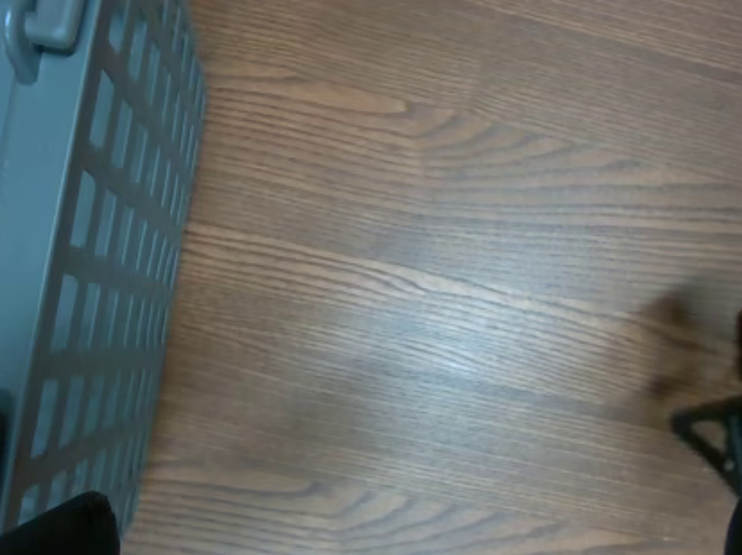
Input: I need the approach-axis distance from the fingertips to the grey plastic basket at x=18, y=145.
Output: Something like 0.106 meters.
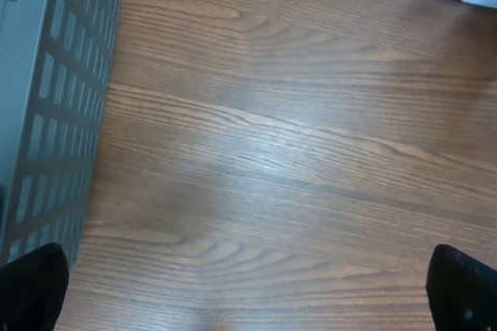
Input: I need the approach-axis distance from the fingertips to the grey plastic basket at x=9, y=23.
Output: Something like 0.109 meters.
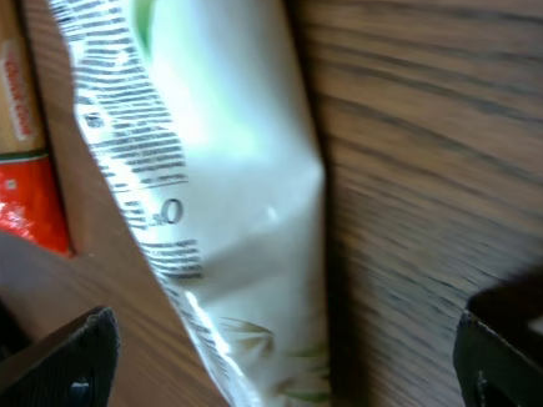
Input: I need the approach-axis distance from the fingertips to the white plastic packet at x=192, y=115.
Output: Something like 0.015 meters.
